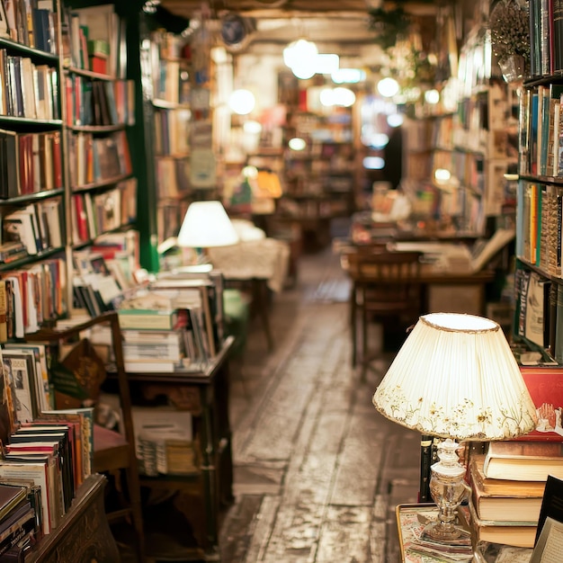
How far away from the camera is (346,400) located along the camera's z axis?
5.53 m

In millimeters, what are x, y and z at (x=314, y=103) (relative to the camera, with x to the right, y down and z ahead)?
(537, -2904, 13000)

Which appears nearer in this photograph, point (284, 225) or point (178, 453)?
point (178, 453)

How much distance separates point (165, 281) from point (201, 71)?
3.09 metres

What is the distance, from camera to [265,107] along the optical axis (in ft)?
40.5

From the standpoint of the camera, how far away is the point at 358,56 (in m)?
12.3

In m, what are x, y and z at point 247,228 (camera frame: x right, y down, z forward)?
(-0.32, -0.51, 7.65)

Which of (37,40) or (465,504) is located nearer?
(465,504)

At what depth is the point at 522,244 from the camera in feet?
10.9

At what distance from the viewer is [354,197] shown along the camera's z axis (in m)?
13.7

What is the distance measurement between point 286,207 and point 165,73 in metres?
5.54

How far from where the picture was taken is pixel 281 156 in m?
11.7

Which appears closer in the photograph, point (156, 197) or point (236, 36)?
point (156, 197)

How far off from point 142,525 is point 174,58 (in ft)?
13.1

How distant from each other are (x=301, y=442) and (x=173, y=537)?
4.50 feet

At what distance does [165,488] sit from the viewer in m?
3.57

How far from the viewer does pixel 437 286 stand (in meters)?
5.86

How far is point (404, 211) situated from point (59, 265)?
5380 millimetres

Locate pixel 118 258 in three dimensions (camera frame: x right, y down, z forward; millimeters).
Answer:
(-956, -134, 4656)

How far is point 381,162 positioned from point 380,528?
38.3 feet

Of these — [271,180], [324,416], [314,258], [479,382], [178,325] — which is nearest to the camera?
[479,382]

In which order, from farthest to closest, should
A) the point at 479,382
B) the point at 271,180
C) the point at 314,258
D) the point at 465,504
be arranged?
1. the point at 314,258
2. the point at 271,180
3. the point at 465,504
4. the point at 479,382

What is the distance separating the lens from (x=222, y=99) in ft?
30.6
